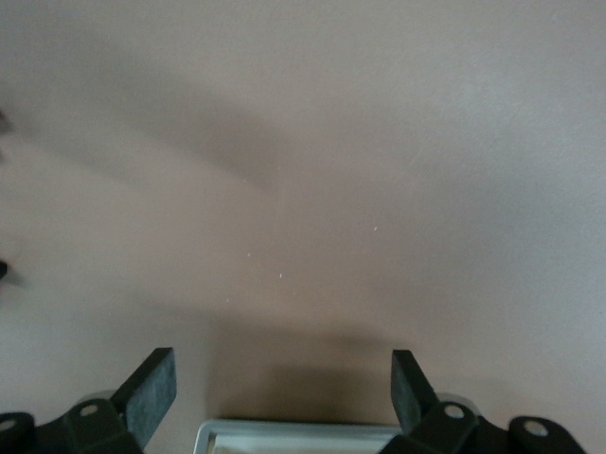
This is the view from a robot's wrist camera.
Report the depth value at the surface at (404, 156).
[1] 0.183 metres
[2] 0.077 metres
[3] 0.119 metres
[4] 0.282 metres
4
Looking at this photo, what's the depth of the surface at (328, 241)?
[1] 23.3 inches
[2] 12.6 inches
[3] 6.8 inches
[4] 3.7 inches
2
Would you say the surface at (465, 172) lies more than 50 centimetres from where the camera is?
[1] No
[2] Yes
1
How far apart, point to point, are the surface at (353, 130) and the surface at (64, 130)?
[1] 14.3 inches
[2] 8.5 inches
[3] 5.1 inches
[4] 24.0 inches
2
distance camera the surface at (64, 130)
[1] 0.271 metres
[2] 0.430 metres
1
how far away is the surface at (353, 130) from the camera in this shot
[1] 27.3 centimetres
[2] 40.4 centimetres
1
